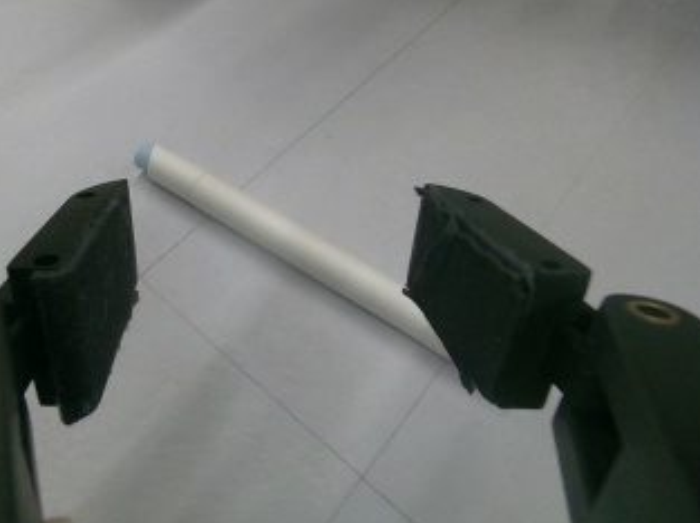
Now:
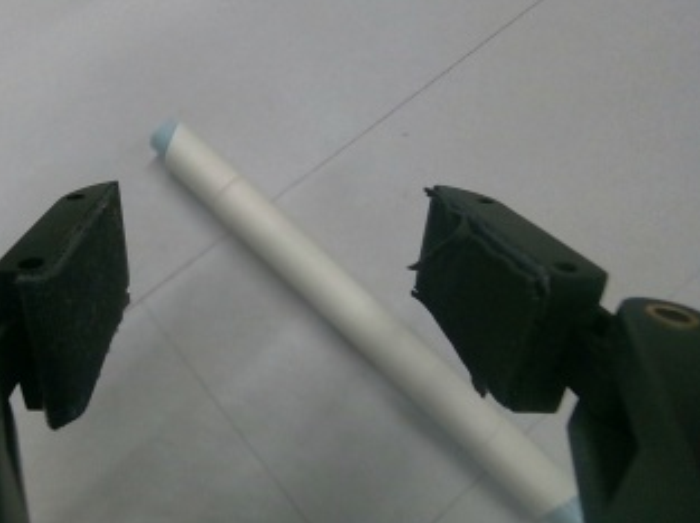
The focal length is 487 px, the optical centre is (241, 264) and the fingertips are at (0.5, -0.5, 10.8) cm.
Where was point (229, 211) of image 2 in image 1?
[205, 199]
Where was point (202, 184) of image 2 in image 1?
[177, 182]
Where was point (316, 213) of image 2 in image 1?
[272, 197]
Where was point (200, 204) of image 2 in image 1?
[179, 203]
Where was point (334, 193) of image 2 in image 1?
[283, 182]
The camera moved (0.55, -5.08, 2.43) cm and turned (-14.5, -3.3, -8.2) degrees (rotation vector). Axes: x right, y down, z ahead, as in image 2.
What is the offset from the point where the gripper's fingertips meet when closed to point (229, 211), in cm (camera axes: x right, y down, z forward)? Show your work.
Same point in image 1: (205, 199)
Lens distortion: small
Without the rotation = (205, 199) rotated by (14.5, 3.3, 8.2) degrees = (251, 64)
Shift in y = 64 − 211 = -147 px
Pixels from centre = 64 − 264 = -200 px
Depth = (focal length × move down − pixels from centre × move ahead) / shift = (487 × (-5.08) − (-200) × 2.43) / (-147) = (-2473.96 − (-486)) / (-147) = -1987.96 / (-147) = 13.5 cm
Right of the camera = (x − centre x) × depth / focal length = (229 − 241) × 13.5 / 487 = -0.3 cm
Down from the camera = (y − centre y) × depth / focal length = (211 − 264) × 13.5 / 487 = -1.5 cm
From the fingertips = (right, down, depth) − fingertips = (-0.3, -1.5, 13.5) − (0.5, -0.5, 10.8) = (-0.8, -1.0, 2.7) cm
Between the fingers? no
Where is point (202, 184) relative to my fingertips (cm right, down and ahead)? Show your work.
Same point in image 1: (177, 182)
Lens distortion: small
Without the rotation = (177, 182) rotated by (14.5, 3.3, 8.2) degrees = (224, 41)
Shift in y = 41 − 184 = -143 px
Pixels from centre = 41 − 264 = -223 px
Depth = (focal length × move down − pixels from centre × move ahead) / shift = (487 × (-5.08) − (-223) × 2.43) / (-143) = (-2473.96 − (-541.89)) / (-143) = -1932.07 / (-143) = 13.5 cm
Right of the camera = (x − centre x) × depth / focal length = (202 − 241) × 13.5 / 487 = -1.1 cm
Down from the camera = (y − centre y) × depth / focal length = (184 − 264) × 13.5 / 487 = -2.2 cm
From the fingertips = (right, down, depth) − fingertips = (-1.1, -2.2, 13.5) − (0.5, -0.5, 10.8) = (-1.6, -1.7, 2.7) cm
Between the fingers? no
